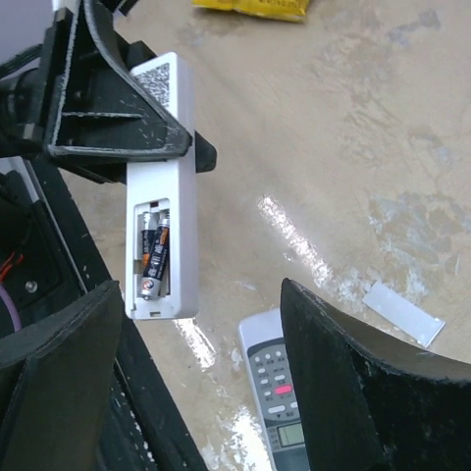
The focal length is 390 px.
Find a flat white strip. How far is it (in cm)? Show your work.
Location: (403, 313)
Endpoints: (394, 325), (409, 302)
Size in the image = sqrt((409 - 394)**2 + (325 - 302)**2) = 27 px
Physical size ~ 2.4 cm
Depth = focal length * physical size / size in the image = 390 * 2.4 / 27 = 34.7 cm
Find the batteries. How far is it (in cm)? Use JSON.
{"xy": [154, 253], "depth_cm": 19.7}
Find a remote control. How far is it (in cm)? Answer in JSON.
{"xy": [161, 196], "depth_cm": 20.3}
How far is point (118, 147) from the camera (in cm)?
21.3
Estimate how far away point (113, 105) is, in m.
0.220
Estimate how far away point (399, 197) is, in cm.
36.3
